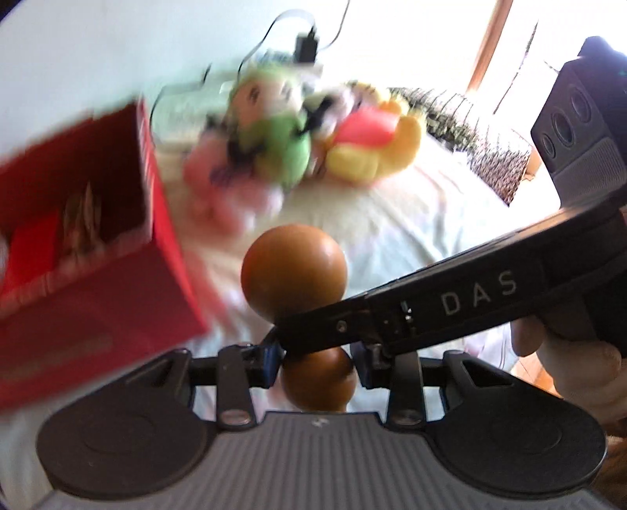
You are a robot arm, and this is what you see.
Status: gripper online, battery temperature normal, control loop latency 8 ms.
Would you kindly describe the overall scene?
A black gripper is in the foreground, with a glossy brown object of two rounded lobes between its jaws. Behind it, a pale cloth-covered surface holds an open red box on the left and a group of colourful soft toys towards the back. A gloved hand and a second black device marked "DAS" appear on the right.

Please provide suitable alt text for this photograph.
A black gripper holds a brown, gourd-shaped object above a pale cloth-covered surface.

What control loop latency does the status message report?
8 ms

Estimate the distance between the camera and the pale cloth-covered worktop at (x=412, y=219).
about 33.9 centimetres

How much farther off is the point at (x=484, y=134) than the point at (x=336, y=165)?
about 51.4 centimetres

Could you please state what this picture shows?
The picture shows a brown, double-lobed object at a black gripper, with an open red box and several plush toys on a light cloth behind it.

